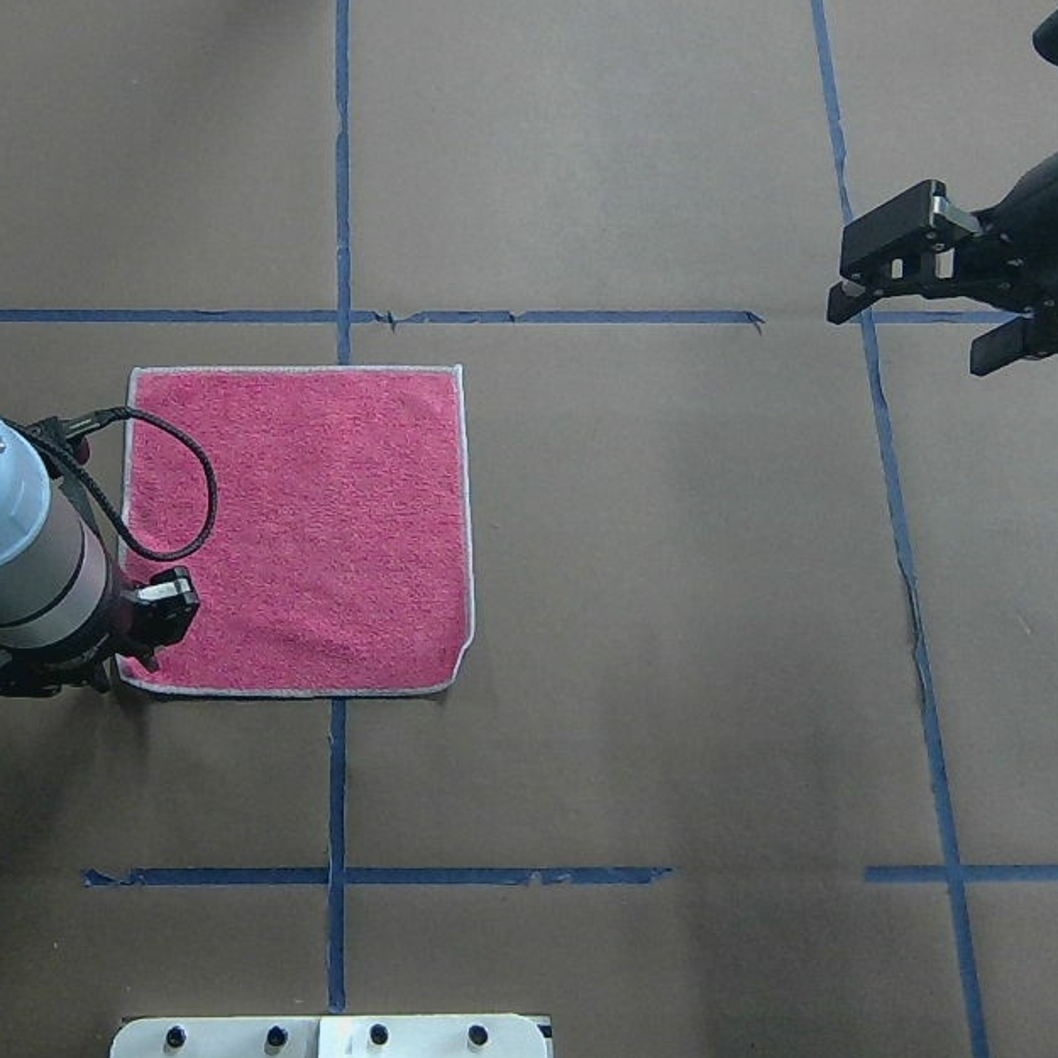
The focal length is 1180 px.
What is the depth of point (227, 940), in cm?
74.0
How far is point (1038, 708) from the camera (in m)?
0.80
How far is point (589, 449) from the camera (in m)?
0.86
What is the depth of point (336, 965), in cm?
73.7
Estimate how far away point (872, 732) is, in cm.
79.1
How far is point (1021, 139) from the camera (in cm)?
96.3
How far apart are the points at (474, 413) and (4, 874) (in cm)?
44.6
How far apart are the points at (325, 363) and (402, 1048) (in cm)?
46.0
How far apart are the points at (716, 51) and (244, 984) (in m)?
0.80
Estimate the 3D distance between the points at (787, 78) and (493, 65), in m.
0.24
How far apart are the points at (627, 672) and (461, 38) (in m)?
0.54
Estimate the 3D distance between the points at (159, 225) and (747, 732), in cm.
57.0
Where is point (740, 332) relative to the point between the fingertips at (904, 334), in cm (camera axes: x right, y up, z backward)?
-1.6, 2.6, -23.9
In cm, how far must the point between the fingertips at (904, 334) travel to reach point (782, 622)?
24.5
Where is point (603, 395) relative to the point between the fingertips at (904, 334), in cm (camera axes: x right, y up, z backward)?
-12.3, -2.2, -22.1
